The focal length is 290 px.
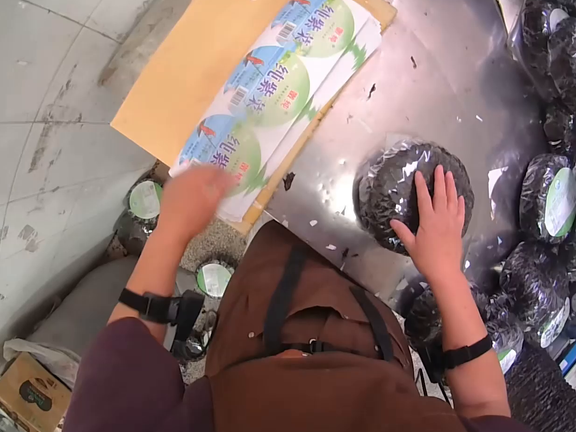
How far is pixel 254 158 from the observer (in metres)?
0.453

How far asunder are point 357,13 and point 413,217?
0.349 m

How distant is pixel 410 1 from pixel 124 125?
62.0cm

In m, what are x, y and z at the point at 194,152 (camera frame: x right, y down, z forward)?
(-0.154, -0.105, 0.449)

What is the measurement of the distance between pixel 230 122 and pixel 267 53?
0.131 m

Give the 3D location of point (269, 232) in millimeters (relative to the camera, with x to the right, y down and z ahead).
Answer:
(-44, 39, 670)

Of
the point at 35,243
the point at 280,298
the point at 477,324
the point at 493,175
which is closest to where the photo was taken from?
the point at 477,324

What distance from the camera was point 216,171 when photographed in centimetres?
35.2

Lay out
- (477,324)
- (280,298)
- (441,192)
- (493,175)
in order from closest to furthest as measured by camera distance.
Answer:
(477,324) → (441,192) → (280,298) → (493,175)

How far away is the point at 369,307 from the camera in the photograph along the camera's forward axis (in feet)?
1.368

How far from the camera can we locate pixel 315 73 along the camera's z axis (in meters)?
0.414

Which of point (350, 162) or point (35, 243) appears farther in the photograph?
point (35, 243)

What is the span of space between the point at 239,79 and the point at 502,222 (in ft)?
2.059

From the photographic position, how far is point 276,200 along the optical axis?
1.707 ft

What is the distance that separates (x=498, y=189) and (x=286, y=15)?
0.555m

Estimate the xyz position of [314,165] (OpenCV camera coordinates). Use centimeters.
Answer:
(4.8, -9.0, 50.5)

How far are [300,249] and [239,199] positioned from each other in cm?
17.3

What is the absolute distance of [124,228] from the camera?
114.8 cm

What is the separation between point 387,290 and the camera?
1.858ft

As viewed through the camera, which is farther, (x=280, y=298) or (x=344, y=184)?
(x=344, y=184)

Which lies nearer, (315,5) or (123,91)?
(315,5)

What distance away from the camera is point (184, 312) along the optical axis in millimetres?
341

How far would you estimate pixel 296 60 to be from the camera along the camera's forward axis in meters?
0.408
